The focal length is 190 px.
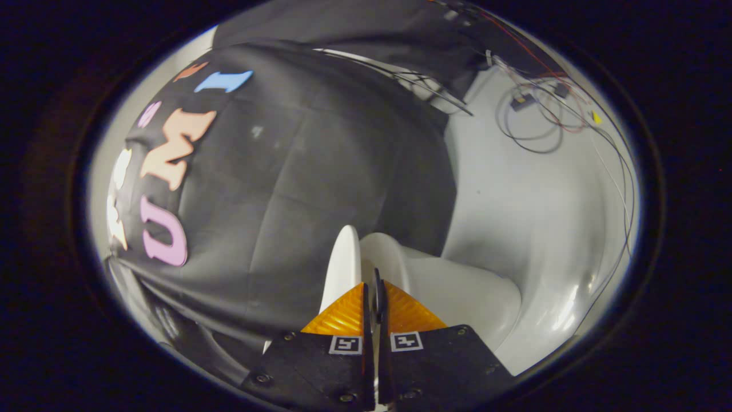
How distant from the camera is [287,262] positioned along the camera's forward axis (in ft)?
2.057

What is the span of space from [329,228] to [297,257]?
0.176 m

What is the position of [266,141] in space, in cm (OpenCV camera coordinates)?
(-36.8, -29.1, 54.5)

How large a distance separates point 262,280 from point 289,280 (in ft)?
0.379

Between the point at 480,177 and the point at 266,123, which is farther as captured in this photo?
the point at 480,177

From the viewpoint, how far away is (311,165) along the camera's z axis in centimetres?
60.3

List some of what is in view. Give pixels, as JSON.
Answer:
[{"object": "white toilet lid", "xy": [342, 264]}]

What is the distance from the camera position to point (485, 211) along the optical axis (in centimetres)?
57.0

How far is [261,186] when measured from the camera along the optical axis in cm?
56.7

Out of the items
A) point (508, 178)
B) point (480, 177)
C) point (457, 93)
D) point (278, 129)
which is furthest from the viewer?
point (457, 93)

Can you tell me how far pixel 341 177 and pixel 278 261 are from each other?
425 mm

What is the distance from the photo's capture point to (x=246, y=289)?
0.582 meters

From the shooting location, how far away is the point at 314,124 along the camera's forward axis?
0.577 metres

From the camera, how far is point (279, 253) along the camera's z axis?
0.614 metres

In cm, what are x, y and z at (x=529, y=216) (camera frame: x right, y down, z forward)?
(43.8, 1.0, 38.1)

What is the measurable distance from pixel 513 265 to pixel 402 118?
2.437 feet

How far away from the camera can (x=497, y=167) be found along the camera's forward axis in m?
0.536

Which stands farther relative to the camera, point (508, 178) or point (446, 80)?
point (446, 80)
